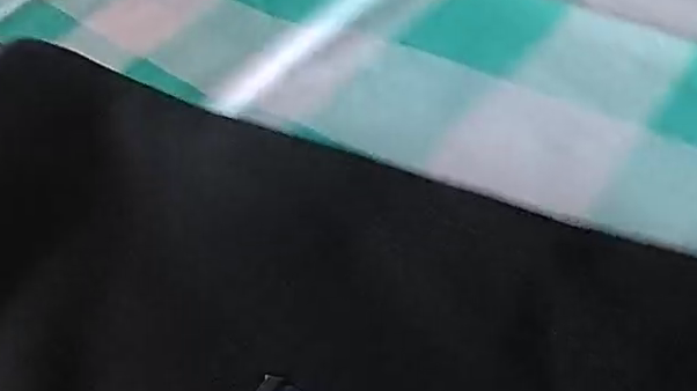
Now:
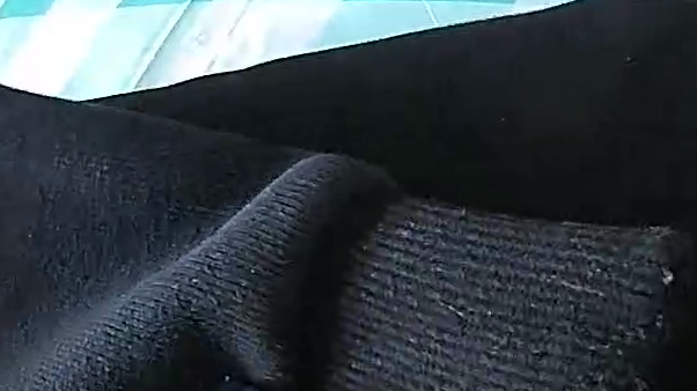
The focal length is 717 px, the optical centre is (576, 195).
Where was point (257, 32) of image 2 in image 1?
out of view
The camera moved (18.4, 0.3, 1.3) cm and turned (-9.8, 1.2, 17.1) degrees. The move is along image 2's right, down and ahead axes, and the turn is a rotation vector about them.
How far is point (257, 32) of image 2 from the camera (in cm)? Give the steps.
Same point in image 1: out of view, so can't triangulate
Depth by eye ~ 20.3 cm
